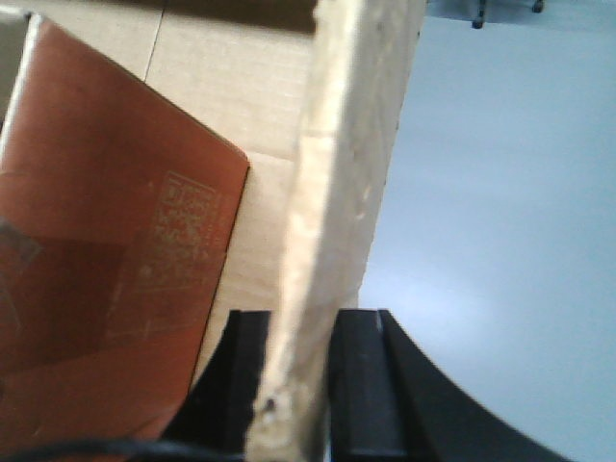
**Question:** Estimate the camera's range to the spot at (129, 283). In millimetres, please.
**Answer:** 207 millimetres

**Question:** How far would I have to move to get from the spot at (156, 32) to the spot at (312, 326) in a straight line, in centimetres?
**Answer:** 25.8 centimetres

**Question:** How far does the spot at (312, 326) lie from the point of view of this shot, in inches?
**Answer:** 3.6 inches

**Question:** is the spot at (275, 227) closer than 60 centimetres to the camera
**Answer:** yes

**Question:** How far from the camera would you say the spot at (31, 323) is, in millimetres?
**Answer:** 158 millimetres

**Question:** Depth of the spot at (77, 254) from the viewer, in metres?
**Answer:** 0.170 metres

